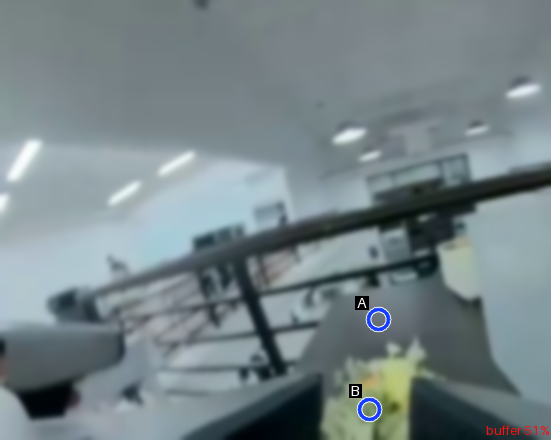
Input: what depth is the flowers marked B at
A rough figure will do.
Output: 227mm
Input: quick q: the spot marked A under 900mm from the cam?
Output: yes
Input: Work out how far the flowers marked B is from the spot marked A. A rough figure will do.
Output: 370mm
